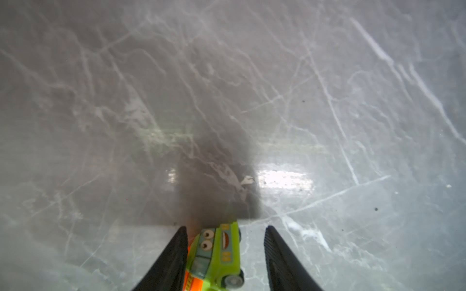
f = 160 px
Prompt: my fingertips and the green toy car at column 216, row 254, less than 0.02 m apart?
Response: Yes

